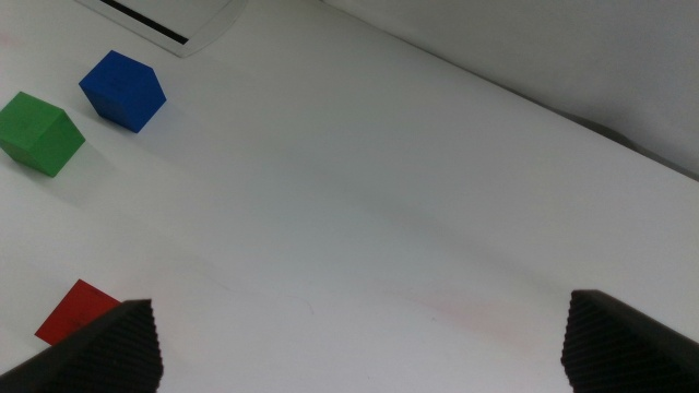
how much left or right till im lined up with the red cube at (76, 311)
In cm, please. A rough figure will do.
Maybe 22 cm left.
